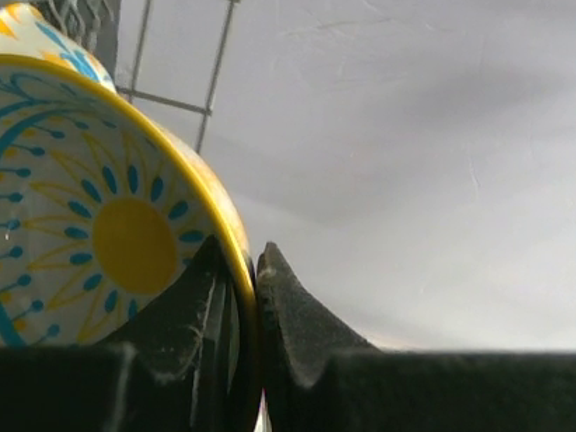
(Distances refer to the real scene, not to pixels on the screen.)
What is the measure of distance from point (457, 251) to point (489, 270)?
0.178 feet

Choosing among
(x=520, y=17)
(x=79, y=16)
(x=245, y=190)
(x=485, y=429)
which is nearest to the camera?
(x=485, y=429)

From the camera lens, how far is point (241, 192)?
2.080ft

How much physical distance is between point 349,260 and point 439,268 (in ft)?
0.368

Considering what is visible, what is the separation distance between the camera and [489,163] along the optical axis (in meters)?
0.597

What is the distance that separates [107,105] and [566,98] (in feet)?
1.744

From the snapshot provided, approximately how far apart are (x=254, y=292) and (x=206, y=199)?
2.1 cm

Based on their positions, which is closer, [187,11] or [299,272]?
[187,11]

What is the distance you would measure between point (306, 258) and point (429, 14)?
13.09 inches

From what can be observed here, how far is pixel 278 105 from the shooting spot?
0.557m

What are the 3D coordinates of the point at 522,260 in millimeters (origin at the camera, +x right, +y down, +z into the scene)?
(283, 53, 691)

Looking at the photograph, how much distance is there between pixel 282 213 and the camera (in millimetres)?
654

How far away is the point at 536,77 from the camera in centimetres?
52.8

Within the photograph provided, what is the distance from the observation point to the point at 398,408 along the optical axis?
0.109 ft

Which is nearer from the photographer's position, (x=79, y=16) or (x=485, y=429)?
(x=485, y=429)

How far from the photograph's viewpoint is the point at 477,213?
644mm

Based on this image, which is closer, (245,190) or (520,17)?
(520,17)

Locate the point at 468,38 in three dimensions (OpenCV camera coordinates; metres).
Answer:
(0.165, -0.163, 0.503)

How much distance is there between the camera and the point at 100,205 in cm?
16.6

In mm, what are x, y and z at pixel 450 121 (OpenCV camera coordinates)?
(164, -96, 563)

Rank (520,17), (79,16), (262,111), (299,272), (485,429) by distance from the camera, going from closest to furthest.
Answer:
(485,429)
(79,16)
(520,17)
(262,111)
(299,272)

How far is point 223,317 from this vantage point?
9.7 centimetres

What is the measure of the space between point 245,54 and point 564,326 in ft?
1.873
